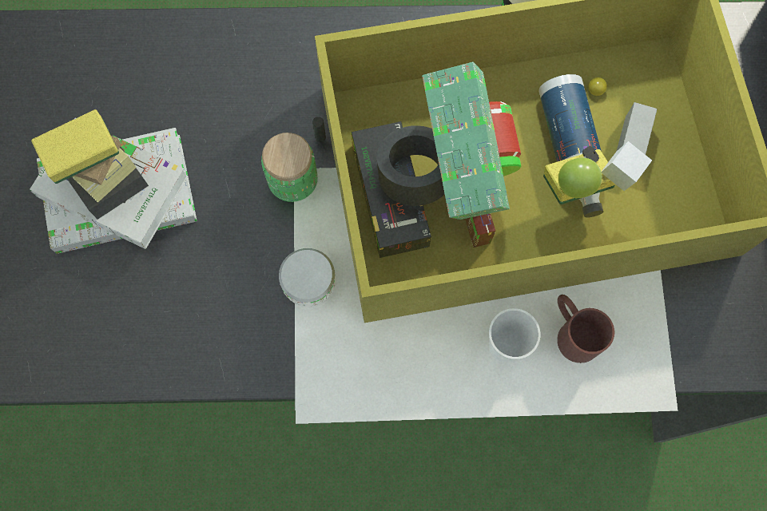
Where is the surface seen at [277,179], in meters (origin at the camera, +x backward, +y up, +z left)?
(-1.343, 0.114, 0.158)

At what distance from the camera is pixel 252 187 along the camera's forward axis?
4.713ft

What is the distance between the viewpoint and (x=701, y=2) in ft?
4.487

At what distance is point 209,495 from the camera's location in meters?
2.172

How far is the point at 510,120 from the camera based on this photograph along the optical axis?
1.311 metres

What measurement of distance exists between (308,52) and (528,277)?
544mm

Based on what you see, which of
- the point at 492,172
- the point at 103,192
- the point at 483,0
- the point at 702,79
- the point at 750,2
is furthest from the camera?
the point at 483,0

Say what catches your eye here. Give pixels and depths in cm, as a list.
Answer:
- block (626,166): 128.7 cm
- box (465,141): 122.8 cm

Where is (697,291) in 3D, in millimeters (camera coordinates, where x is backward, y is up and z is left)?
(-1393, -55, -486)

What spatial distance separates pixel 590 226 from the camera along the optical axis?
1.417 m

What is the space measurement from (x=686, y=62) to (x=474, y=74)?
0.441m

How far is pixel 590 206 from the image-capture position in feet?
4.510

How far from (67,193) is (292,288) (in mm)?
370

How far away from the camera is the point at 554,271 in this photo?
127.7cm

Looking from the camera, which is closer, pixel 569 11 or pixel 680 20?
pixel 569 11

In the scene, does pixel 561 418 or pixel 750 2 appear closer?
pixel 750 2

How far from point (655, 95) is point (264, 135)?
64.4 cm

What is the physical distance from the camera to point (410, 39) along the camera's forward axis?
4.450ft
